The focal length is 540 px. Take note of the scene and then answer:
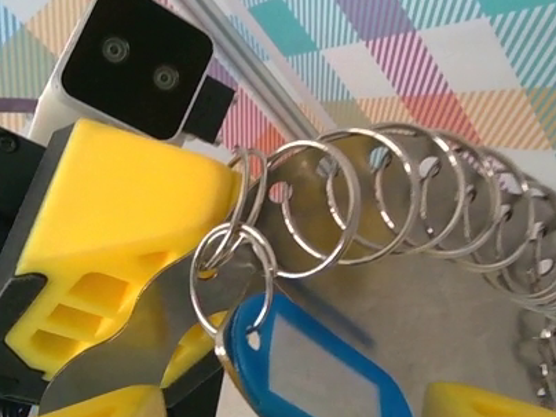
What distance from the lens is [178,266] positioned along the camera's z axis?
0.318 feet

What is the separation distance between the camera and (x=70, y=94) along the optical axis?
16.7cm

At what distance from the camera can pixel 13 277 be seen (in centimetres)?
9.8

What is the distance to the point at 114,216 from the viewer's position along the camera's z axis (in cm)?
9.7

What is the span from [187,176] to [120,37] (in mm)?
94

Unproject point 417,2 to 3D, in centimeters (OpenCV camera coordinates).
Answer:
(13.9, -20.6, 53.5)

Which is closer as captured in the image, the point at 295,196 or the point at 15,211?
the point at 295,196

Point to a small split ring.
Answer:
(234,277)

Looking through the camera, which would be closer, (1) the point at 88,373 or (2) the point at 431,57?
(1) the point at 88,373

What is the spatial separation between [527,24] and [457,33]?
76mm

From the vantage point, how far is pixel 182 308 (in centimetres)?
10.4

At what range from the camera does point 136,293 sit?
103 mm

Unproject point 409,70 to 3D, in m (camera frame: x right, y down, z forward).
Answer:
(0.154, -0.161, 0.630)

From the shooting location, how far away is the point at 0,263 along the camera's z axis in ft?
0.40

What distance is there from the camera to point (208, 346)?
0.362 feet

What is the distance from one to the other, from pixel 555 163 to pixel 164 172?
0.59 metres

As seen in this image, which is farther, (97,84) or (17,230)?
(97,84)

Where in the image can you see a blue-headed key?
(322,394)

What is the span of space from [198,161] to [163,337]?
37mm
